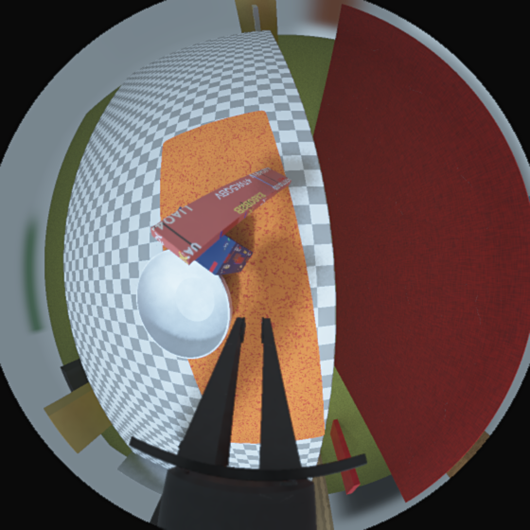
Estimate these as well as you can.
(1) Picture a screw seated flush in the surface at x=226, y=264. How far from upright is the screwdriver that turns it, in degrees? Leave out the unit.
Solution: 89
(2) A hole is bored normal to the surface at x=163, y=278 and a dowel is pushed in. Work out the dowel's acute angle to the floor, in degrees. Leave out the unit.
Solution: 46
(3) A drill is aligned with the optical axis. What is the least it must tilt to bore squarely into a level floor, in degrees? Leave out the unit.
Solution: 4
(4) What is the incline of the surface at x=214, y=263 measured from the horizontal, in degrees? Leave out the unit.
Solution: 1
